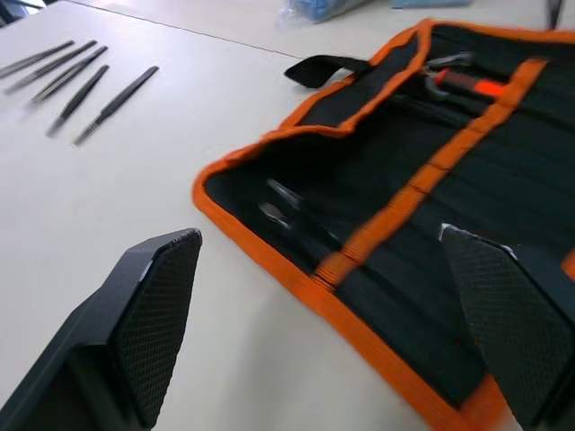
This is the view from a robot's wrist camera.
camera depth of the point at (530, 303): 66 millimeters
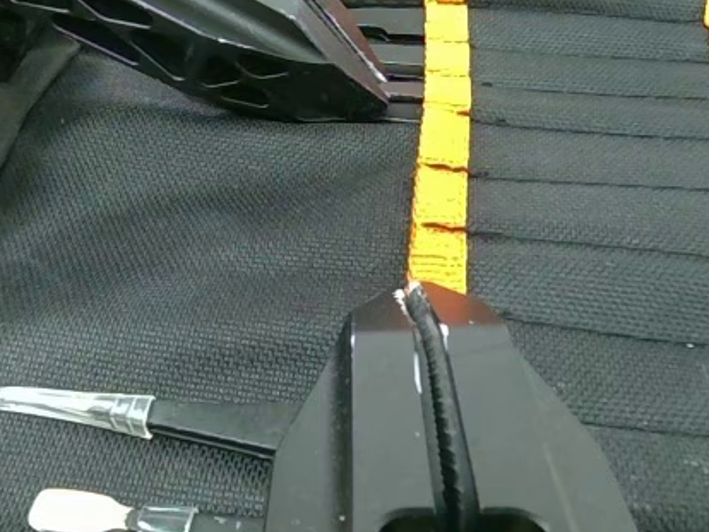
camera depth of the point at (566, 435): 67 millimeters
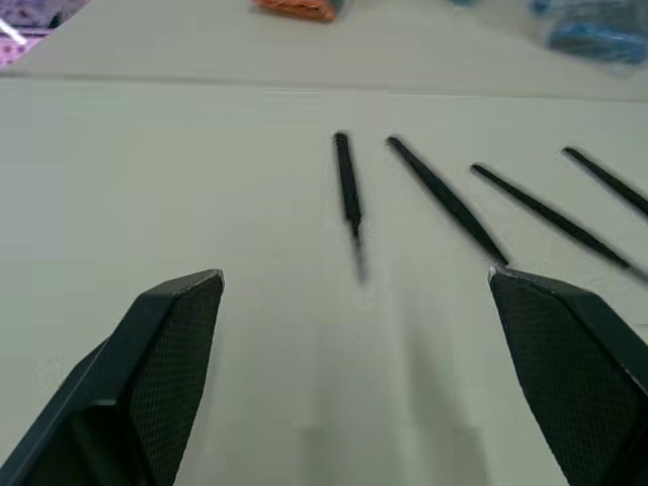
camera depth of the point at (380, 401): 134 millimeters
